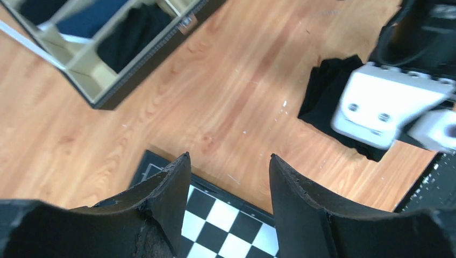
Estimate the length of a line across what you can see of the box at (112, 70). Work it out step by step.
Actual span ≈ 12.5 cm
Endpoints: (112, 16), (112, 109)
Apparent span = 109 - 16 = 93 px
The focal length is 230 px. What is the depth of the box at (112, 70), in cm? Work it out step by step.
Depth = focal length * actual span / apparent span = 230 * 12.5 / 93 = 30.9 cm
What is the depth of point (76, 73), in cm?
31.1
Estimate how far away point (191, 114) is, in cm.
34.4
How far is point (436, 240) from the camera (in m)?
0.03
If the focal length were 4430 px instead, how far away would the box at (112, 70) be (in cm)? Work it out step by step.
Depth = focal length * actual span / apparent span = 4430 * 12.5 / 93 = 595.4 cm
